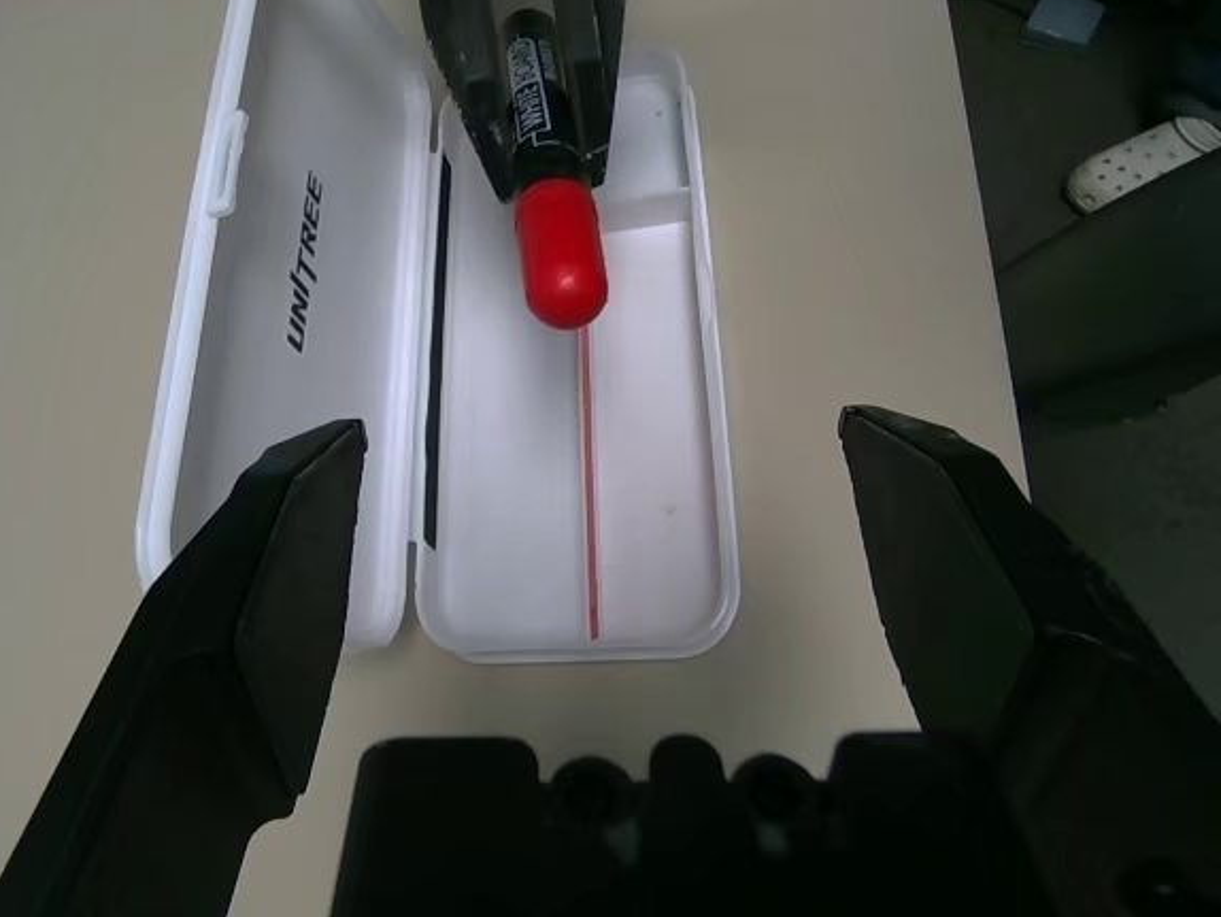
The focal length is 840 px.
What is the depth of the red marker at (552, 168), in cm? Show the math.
True size ≈ 1.5 cm
Endpoints: (515, 174), (580, 165)
Size in pixels = √((580 - 515)² + (174 - 165)²) = 66 px
Distance = focal length × true size / size in pixels = 840 × 1.5 / 66 = 19.1 cm
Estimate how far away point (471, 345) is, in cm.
26.6
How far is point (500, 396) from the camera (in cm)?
25.8
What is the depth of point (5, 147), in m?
0.36
